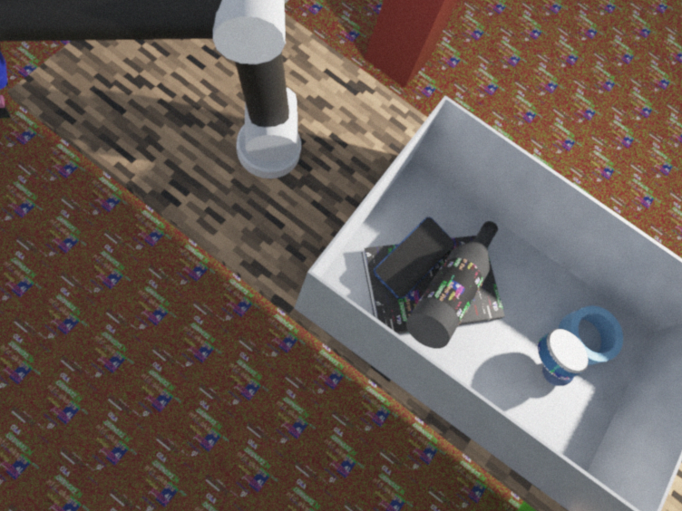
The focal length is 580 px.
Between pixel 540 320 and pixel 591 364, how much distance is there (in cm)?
12.5

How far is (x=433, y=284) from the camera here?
0.983 meters

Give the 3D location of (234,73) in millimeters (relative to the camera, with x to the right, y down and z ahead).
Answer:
(-220, -374, 1192)

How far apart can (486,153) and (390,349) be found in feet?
1.310

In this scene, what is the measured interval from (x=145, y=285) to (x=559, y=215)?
4.577 ft

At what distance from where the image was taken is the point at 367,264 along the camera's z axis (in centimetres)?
107.4

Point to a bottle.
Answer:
[452,291]

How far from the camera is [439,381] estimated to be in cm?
88.2

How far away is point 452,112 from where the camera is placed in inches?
39.68

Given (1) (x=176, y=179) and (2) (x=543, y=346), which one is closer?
(2) (x=543, y=346)

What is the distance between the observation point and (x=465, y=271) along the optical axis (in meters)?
0.991

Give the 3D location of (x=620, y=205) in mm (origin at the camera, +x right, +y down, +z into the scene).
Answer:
(1140, -205, 2379)

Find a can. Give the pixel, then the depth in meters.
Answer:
(562, 354), 0.999 meters

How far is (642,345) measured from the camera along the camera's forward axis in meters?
1.141

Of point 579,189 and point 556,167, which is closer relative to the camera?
point 579,189

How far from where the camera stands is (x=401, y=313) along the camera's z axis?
3.458 ft

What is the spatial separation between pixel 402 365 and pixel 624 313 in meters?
0.521

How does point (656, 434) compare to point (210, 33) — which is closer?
point (210, 33)

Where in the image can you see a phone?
(414, 257)

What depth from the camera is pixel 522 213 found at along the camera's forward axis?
111.0 cm
